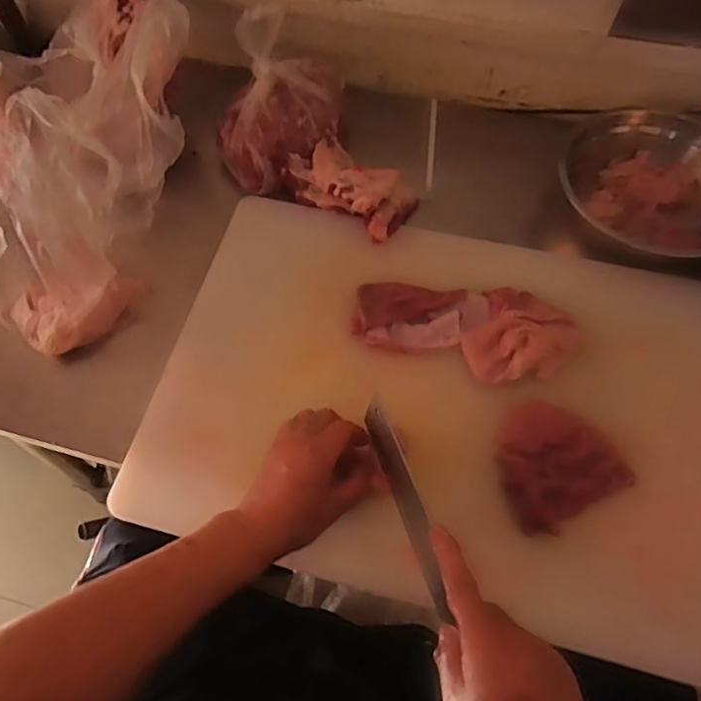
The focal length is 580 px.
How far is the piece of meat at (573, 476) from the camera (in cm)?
52.4
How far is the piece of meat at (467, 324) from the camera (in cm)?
59.0
